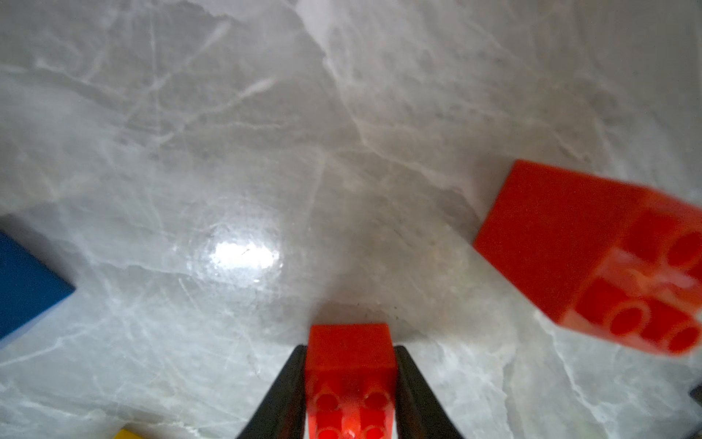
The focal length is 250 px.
| estimated depth of the small red brick at x=349, y=365 | 8.1 centimetres |
| estimated depth of the point at x=591, y=386 | 12.0 centimetres |
| estimated depth of the point at x=381, y=331 | 9.5 centimetres |
| estimated depth of the point at x=238, y=212 | 8.3 centimetres |
| estimated depth of the point at x=562, y=376 | 11.6 centimetres |
| estimated depth of the point at x=71, y=58 | 6.7 centimetres |
